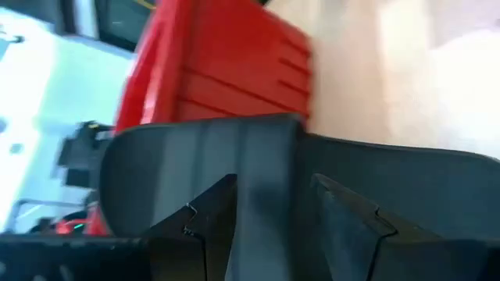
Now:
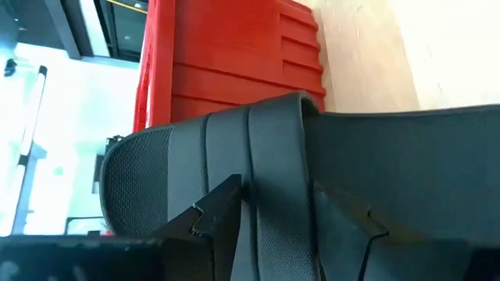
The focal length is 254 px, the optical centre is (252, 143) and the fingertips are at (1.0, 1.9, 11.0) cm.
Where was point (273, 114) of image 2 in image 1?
[267, 129]
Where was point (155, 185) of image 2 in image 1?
[147, 179]
